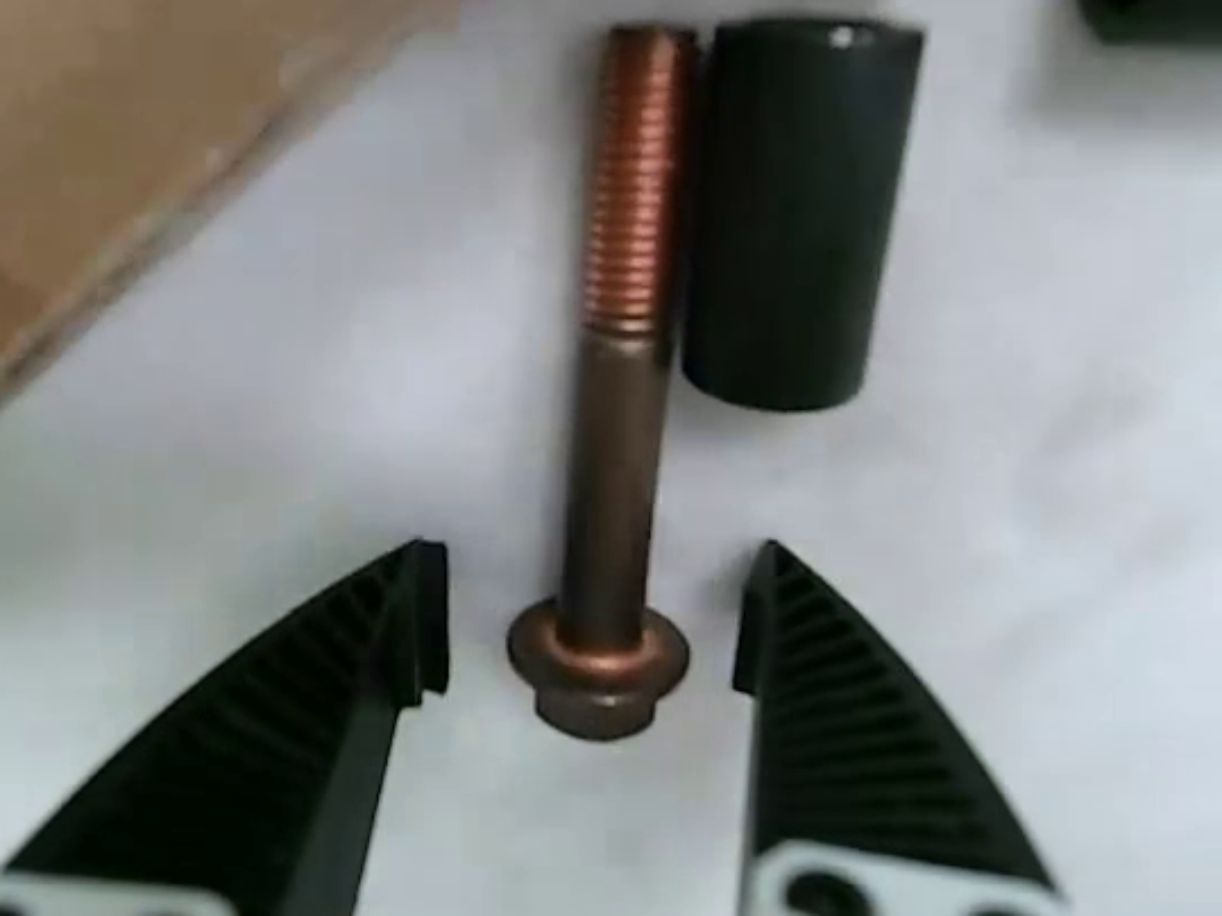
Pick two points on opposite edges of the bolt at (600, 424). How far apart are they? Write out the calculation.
Physical size: about 8.3 cm
Edges: (595, 738), (608, 35)
Size in pixels = sqrt((608 - 595)^2 + (738 - 35)^2) = 703 px
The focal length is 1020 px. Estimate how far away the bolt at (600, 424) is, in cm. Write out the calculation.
Depth = focal length * physical size / size in pixels = 1020 * 8.3 / 703 = 12.0 cm
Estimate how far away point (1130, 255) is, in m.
0.117
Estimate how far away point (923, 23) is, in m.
0.109
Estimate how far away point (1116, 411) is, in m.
0.125
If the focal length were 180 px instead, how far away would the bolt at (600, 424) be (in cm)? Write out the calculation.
Depth = focal length * physical size / size in pixels = 180 * 8.3 / 703 = 2.1 cm
